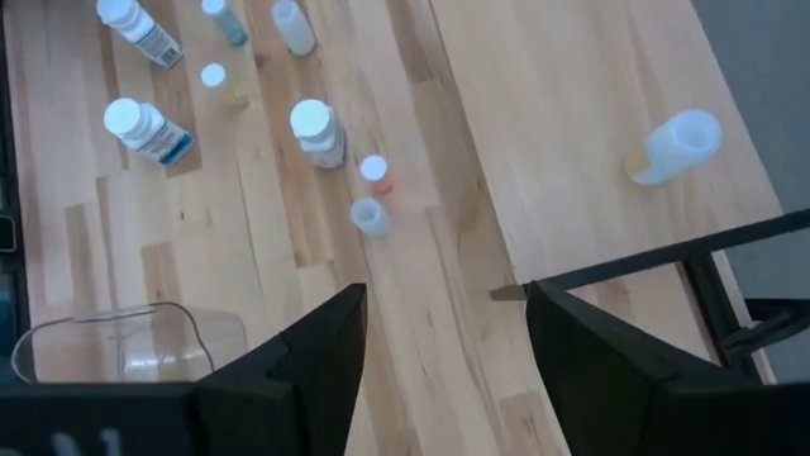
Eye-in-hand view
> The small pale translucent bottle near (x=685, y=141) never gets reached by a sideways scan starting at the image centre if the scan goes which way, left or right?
left
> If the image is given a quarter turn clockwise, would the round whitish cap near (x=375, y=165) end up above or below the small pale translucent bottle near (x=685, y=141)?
above
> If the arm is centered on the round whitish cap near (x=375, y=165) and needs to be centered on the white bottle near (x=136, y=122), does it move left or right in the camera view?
left
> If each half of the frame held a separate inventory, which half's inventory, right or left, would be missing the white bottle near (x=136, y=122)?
right
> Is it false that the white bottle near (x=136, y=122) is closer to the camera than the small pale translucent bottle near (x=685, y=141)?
yes
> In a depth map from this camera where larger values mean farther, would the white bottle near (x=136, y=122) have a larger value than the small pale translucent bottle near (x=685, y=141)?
yes
